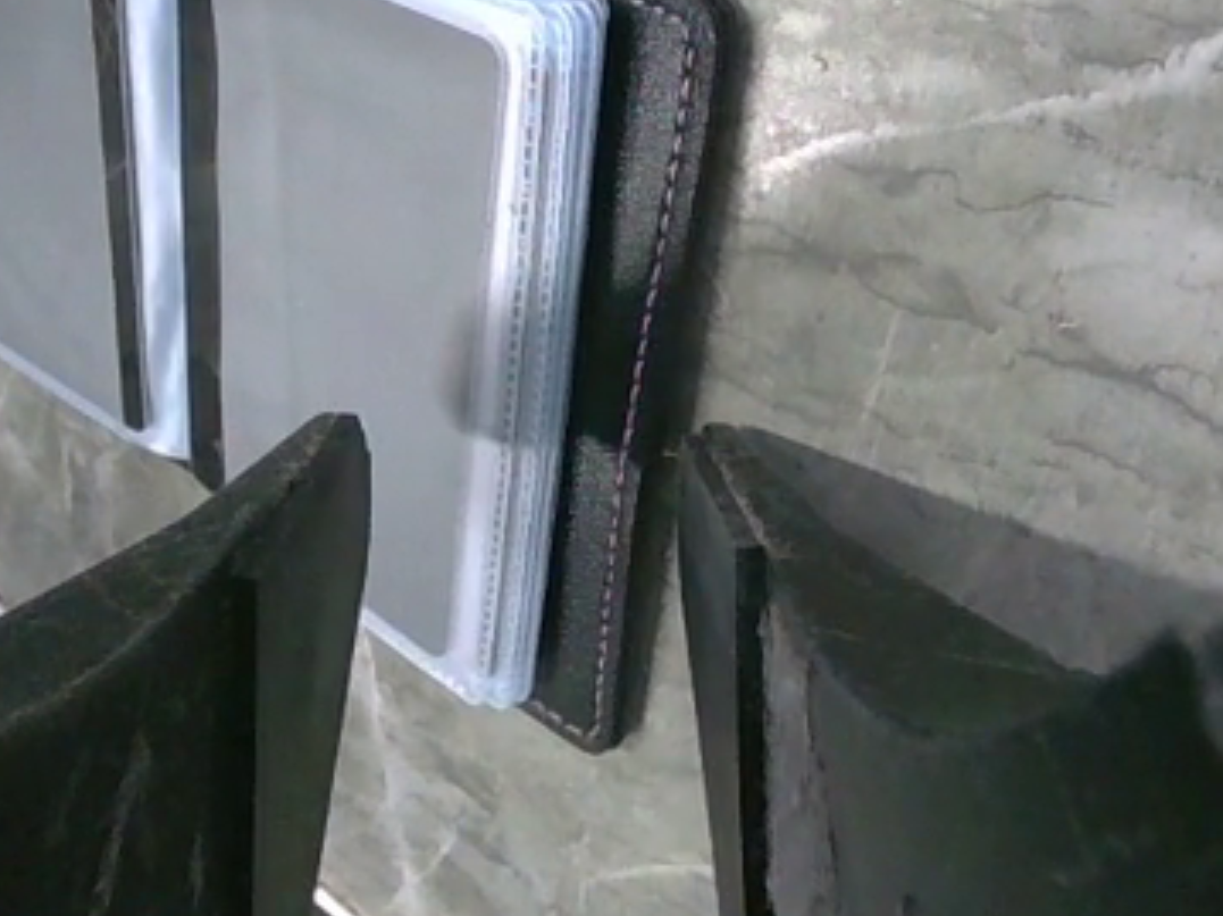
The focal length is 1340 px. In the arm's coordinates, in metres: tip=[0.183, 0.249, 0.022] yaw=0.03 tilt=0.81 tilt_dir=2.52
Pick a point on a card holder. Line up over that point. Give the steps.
Card holder: pixel (666, 22)
Going straight down, the gripper lands at: (566, 422)
Gap right in the picture ≈ 0.007 m
Gap up in the picture ≈ 0.046 m
Picture right, in the arm's axes = (cos(yaw), sin(yaw)) = (cos(0.03), sin(0.03)) = (1.000, 0.030)
Picture up, in the arm's axes = (-sin(yaw), cos(yaw)) = (-0.030, 1.000)
Move = gap right × picture right + gap up × picture up = 0.007 × (1.000, 0.030) + 0.046 × (-0.030, 1.000) = (0.006, 0.046) m
New position = tip + move = (0.183, 0.249) + (0.006, 0.046) = (0.189, 0.295) m
Length of the move = √(0.006² + 0.046²) = 0.046 m
Lined up before moving (within 0.02 m)? 0.046 ≥ 0.02, so no
